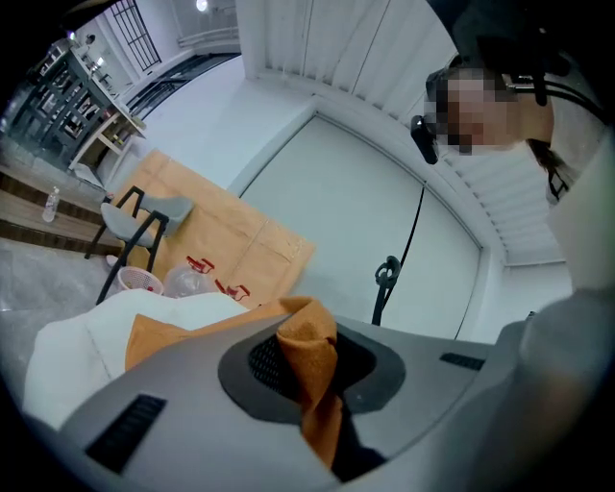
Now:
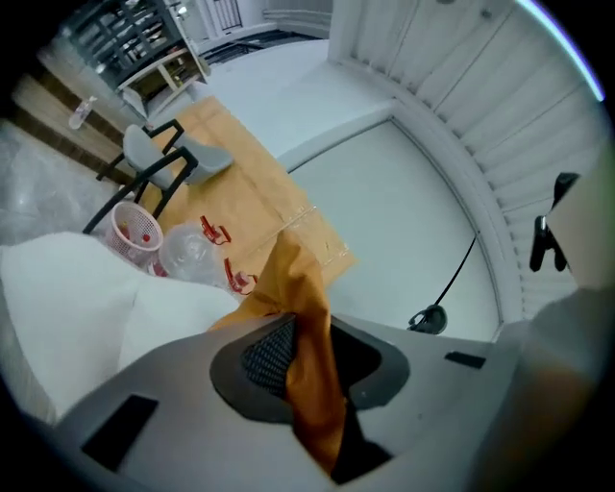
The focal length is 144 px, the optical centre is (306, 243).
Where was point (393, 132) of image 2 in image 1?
[321, 125]
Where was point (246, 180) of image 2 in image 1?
[208, 215]
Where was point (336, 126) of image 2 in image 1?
[267, 142]
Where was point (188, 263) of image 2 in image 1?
[190, 294]
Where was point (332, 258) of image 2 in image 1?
[296, 251]
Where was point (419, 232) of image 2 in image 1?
[366, 203]
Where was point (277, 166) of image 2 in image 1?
[229, 195]
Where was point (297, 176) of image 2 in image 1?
[247, 197]
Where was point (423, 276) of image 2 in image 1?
[383, 238]
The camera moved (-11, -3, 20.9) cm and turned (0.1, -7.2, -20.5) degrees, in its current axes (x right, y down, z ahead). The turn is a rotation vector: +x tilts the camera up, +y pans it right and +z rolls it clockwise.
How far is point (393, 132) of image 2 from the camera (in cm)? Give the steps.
Same point in image 1: (321, 125)
Lens distortion: too large to triangulate
Depth ≈ 125.1 cm
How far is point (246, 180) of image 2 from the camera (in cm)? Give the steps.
Same point in image 1: (208, 215)
Lens distortion: too large to triangulate
Depth ≈ 82.9 cm
